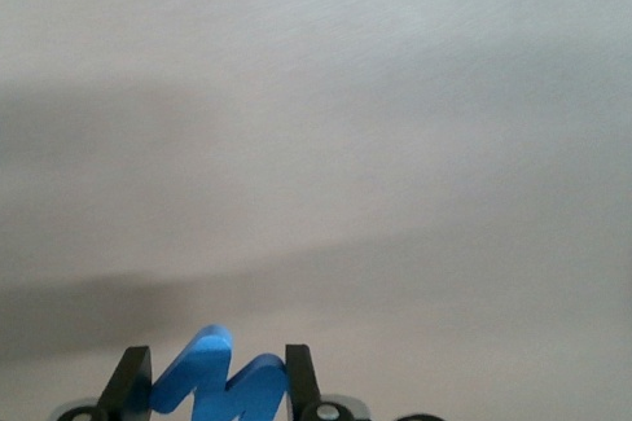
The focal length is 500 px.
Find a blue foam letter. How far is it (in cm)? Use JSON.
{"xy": [251, 394], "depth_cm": 15.0}
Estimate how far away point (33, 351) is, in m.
0.22
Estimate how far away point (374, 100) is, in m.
0.22
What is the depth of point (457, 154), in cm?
23.4
